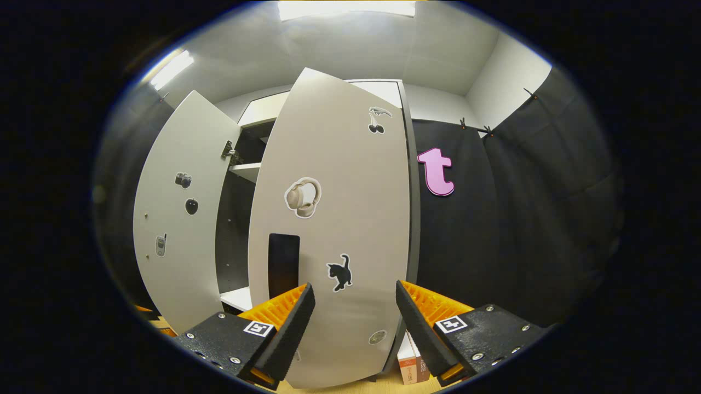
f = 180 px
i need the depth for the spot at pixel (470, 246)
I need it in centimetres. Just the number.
61.9
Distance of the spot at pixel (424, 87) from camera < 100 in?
Yes.
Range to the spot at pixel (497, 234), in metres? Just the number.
0.596
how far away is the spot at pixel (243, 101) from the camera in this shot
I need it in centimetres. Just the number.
136.5
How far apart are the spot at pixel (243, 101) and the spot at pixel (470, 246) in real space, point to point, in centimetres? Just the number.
240.9
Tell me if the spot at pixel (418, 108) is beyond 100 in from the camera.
No.
